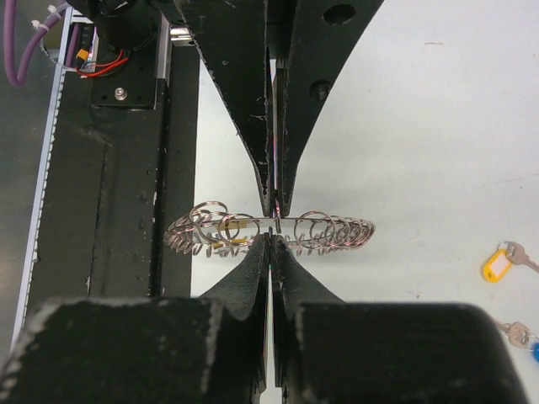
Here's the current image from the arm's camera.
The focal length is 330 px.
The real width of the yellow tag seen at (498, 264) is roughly 0.024 m.
